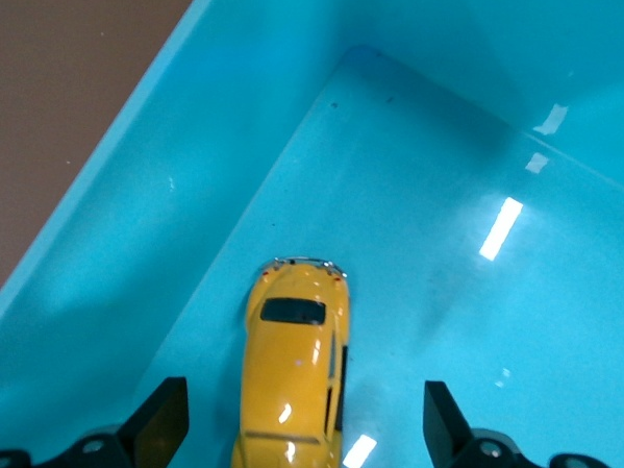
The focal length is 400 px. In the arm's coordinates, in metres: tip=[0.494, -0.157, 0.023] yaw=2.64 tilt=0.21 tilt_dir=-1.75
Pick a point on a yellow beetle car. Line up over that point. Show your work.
Yellow beetle car: at (288, 446)
Where the gripper would land: (309, 389)
Error right in the picture ~ -0.007 m
Error up in the picture ~ -0.020 m
Picture right, in the arm's axes = (cos(yaw), sin(yaw)) = (cos(2.64), sin(2.64)) = (-0.877, 0.481)
Picture up, in the arm's axes = (-sin(yaw), cos(yaw)) = (-0.481, -0.877)
Move = error right * picture right + error up * picture up = -0.007 * (-0.877, 0.481) + (-0.020) * (-0.481, -0.877) = (0.016, 0.014) m
New position = tip + move = (0.494, -0.157) + (0.016, 0.014) = (0.510, -0.143) m
Length of the move = sqrt(0.016**2 + 0.014**2) = 0.021 m
Lined up to begin with (within 0.02 m)? 0.021 >= 0.02, so no
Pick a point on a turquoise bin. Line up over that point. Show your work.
Turquoise bin: at (459, 146)
Where the gripper would land: (309, 389)
Error right in the picture ~ 0.074 m
Error up in the picture ~ 0.111 m
Picture right, in the arm's axes = (cos(yaw), sin(yaw)) = (cos(2.64), sin(2.64)) = (-0.877, 0.481)
Picture up, in the arm's axes = (-sin(yaw), cos(yaw)) = (-0.481, -0.877)
Move = error right * picture right + error up * picture up = 0.074 * (-0.877, 0.481) + 0.111 * (-0.481, -0.877) = (-0.118, -0.062) m
New position = tip + move = (0.494, -0.157) + (-0.118, -0.062) = (0.376, -0.219) m
Length of the move = sqrt((-0.118)**2 + (-0.062)**2) = 0.133 m
Lined up to begin with (within 0.02 m)? 0.133 >= 0.02, so no
